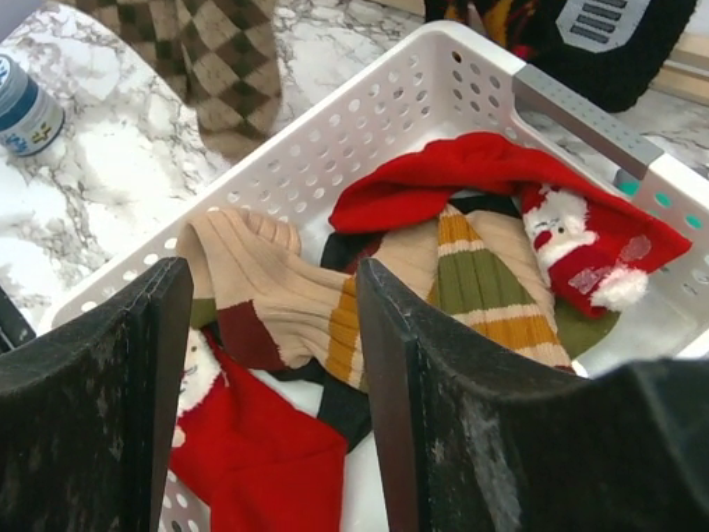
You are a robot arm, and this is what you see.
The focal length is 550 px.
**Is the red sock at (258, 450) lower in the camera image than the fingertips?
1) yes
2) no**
1) yes

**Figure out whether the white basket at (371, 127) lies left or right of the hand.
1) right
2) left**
1) right

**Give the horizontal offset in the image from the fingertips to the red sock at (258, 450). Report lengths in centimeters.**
1.2 centimetres to the left

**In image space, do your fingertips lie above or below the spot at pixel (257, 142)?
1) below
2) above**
1) below

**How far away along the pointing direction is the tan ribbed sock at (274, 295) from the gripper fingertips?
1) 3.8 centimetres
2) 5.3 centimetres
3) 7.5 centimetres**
3) 7.5 centimetres

